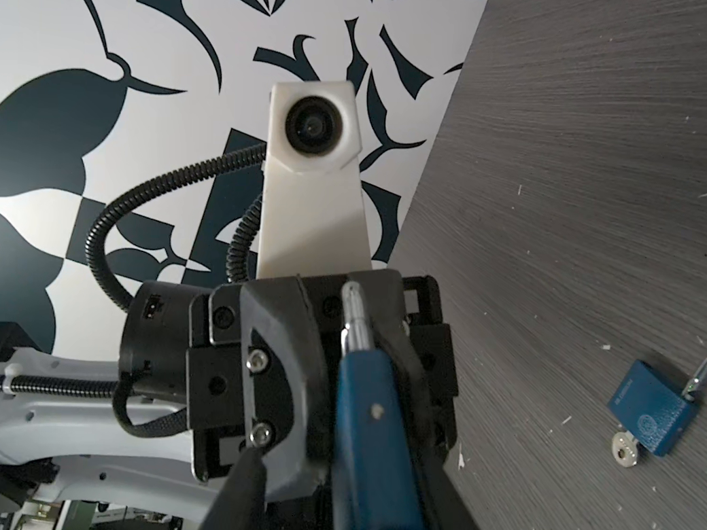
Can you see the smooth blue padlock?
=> Yes
